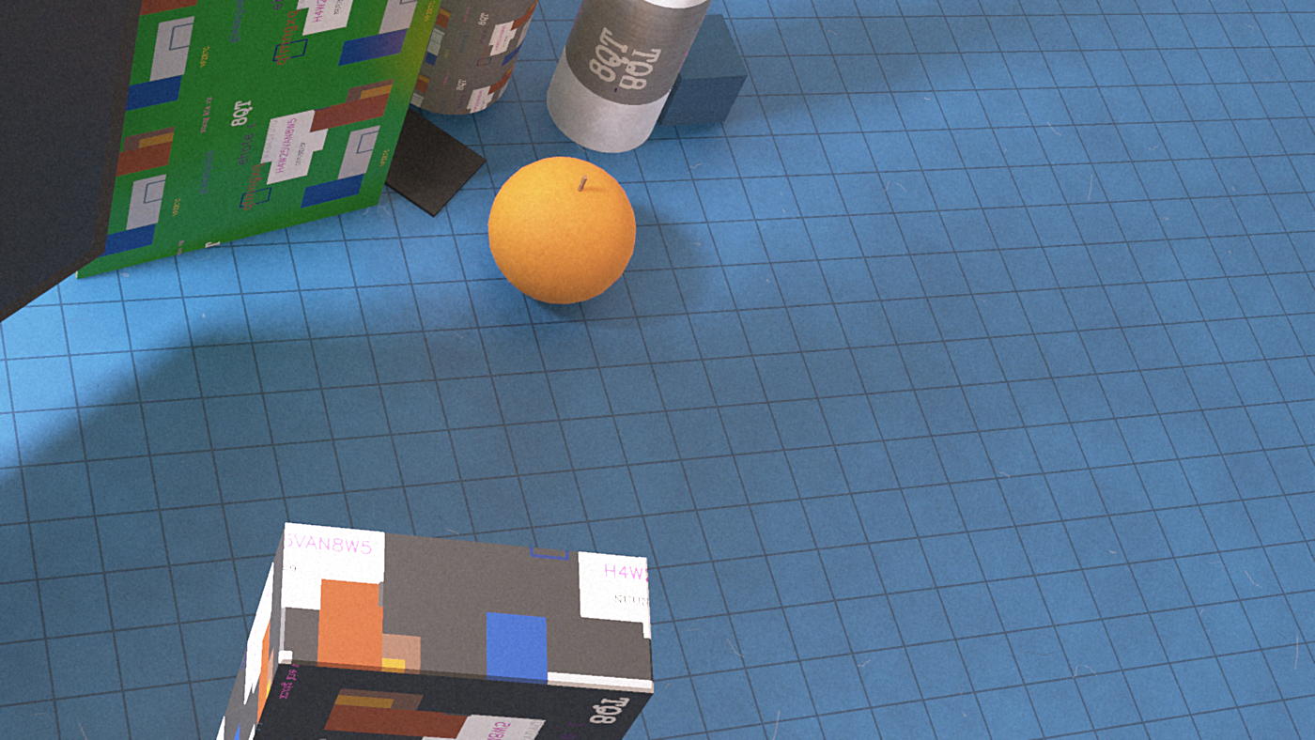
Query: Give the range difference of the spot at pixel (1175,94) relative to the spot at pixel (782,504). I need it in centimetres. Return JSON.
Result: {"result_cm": 24.7}
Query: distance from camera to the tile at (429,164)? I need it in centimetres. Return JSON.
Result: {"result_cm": 110.4}
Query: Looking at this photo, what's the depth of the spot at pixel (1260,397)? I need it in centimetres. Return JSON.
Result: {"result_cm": 118.9}
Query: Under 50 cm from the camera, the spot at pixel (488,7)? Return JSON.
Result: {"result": false}
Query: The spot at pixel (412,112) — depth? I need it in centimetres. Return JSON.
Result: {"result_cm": 111.9}
